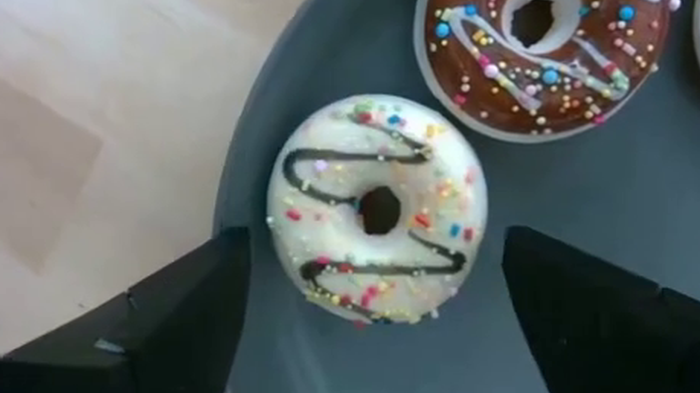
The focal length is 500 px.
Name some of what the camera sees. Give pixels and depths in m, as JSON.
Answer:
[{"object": "brown sprinkled donut", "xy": [546, 11], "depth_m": 0.101}, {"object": "cream donut", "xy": [377, 209], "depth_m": 0.111}, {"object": "grey plate", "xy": [497, 355], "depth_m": 0.121}]

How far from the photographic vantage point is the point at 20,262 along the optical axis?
138 mm

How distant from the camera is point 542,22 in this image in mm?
101

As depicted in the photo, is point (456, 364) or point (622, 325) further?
point (456, 364)

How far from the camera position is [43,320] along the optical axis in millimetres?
140

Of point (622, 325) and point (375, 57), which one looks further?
point (375, 57)

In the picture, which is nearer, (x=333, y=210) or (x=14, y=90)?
(x=333, y=210)

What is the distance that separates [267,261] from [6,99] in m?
0.085

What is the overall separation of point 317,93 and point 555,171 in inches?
2.19

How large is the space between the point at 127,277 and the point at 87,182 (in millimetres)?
28

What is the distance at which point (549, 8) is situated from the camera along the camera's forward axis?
0.330ft

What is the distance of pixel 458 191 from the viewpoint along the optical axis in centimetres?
10.0

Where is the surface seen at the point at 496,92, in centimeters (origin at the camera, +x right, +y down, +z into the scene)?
(2.8, -2.0, 9.6)

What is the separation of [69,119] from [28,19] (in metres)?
0.028

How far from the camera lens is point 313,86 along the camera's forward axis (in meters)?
0.108

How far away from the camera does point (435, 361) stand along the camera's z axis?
0.402 feet

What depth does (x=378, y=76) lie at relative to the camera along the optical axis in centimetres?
10.9

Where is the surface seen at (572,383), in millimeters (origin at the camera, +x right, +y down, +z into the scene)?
(37, 31, 85)
